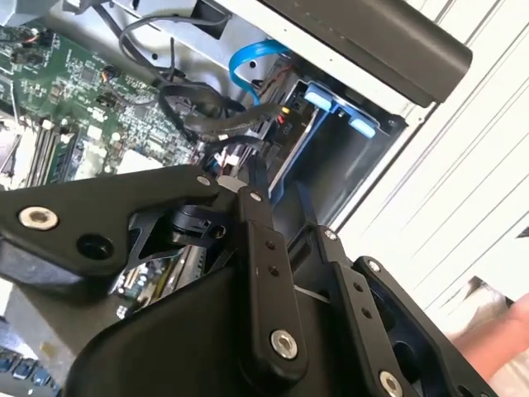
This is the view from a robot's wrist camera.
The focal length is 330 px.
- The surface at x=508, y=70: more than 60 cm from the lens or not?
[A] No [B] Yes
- A
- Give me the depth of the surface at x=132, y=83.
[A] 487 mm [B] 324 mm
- B
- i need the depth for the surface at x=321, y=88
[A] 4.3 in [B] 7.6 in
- B
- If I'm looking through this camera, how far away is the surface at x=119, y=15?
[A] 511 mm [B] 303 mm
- B
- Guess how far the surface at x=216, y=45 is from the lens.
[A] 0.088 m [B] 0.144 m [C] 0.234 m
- C
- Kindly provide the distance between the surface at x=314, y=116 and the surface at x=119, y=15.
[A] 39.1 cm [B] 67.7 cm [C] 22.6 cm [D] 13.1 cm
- C
